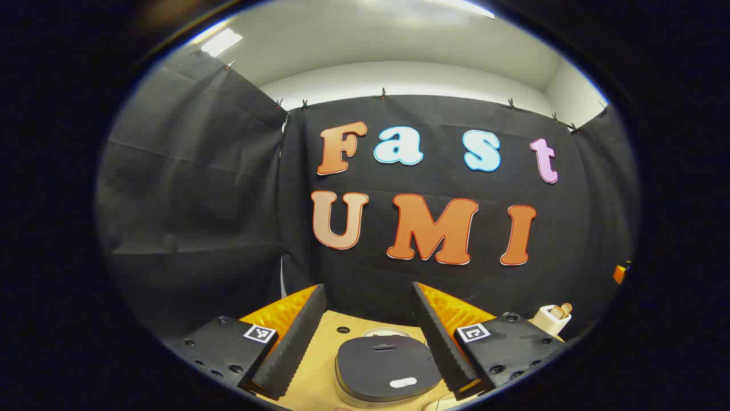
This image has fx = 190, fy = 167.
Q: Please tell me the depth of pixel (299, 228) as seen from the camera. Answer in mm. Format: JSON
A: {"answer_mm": 957}
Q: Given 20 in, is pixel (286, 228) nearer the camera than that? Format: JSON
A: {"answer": false}
